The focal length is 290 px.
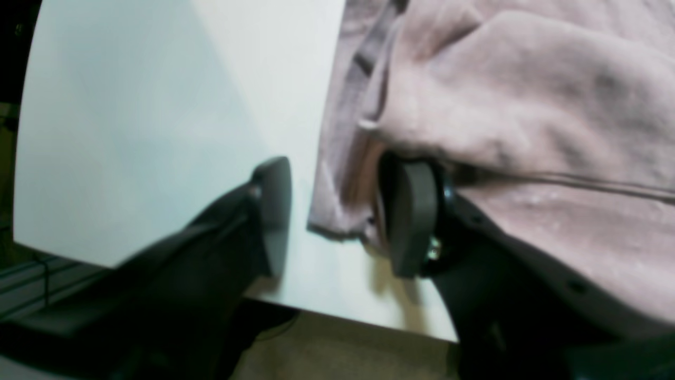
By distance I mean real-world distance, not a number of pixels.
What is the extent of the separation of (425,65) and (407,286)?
0.09 metres

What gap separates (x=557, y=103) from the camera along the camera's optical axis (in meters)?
0.10

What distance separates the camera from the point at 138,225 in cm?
13.3

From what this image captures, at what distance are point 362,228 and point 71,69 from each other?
0.15 m

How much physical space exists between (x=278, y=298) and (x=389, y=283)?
0.163 ft

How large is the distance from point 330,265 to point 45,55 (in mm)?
166

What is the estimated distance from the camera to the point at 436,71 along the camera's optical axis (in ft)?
0.36

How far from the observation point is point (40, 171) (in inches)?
5.33

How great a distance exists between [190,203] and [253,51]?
72 mm

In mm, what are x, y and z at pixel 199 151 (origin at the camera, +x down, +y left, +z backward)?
(-18, 64, -127)

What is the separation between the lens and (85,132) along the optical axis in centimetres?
13.2

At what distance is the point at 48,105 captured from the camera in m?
0.13

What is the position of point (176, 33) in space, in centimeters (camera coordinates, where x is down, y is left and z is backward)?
(-7.0, 7.3, -12.5)

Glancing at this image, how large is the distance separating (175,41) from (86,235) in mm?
101

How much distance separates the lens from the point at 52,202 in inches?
5.36

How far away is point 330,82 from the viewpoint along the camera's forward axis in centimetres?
11.8

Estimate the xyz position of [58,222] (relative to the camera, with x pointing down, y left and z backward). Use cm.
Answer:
(1.4, 13.8, -13.7)

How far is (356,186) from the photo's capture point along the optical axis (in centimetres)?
11.3
